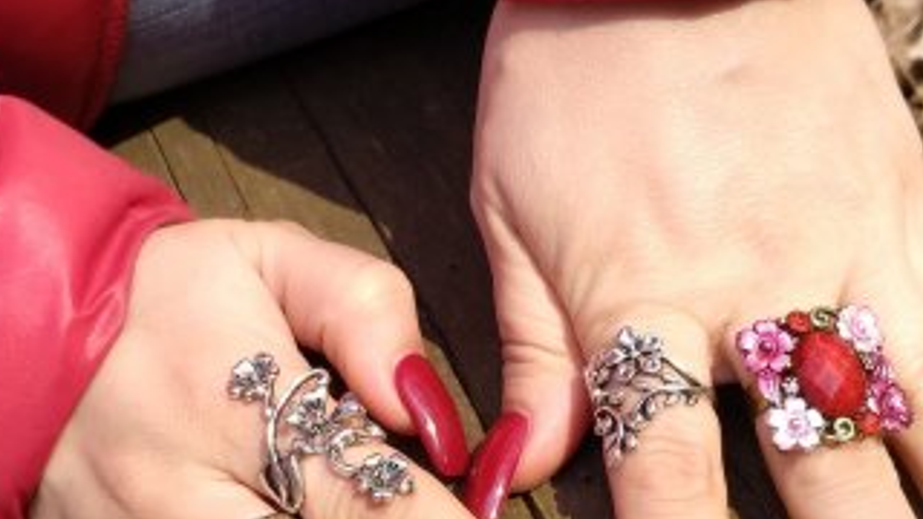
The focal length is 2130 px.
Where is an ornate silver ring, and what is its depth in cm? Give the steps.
Pixel: (315, 433)
Endpoints: (229, 373), (408, 494)
Span in the image = √((408 - 229)² + (494 - 373)²) = 216 px
Real span ≈ 4.5 cm
Distance from the camera = focal length · real span / span in the image = 2130 · 4.5 / 216 = 44.4 cm
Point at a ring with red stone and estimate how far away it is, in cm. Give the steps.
Pixel: (823, 376)
Endpoints: (734, 335), (912, 422)
Span in the image = √((912 - 734)² + (422 - 335)²) = 198 px
Real span ≈ 4.1 cm
Distance from the camera = focal length · real span / span in the image = 2130 · 4.1 / 198 = 44.1 cm
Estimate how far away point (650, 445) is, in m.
0.44
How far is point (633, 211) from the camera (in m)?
0.45
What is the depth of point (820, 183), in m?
0.45
